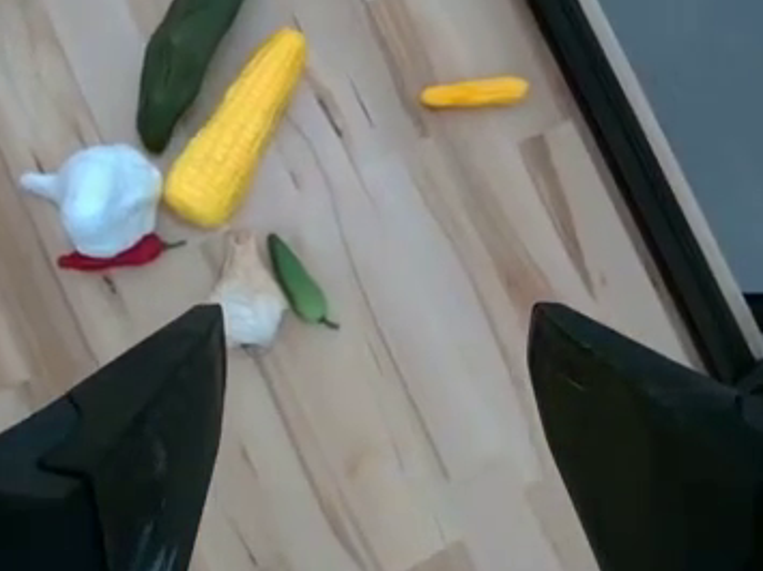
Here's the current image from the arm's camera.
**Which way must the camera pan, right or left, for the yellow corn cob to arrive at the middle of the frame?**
left

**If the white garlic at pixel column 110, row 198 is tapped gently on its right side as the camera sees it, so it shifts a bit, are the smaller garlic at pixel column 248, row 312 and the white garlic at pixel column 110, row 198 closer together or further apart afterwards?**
further apart

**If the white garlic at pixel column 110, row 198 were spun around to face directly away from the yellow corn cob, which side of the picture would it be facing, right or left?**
left

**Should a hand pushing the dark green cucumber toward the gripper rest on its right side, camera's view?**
no

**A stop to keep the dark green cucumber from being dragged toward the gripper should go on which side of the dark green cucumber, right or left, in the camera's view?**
right

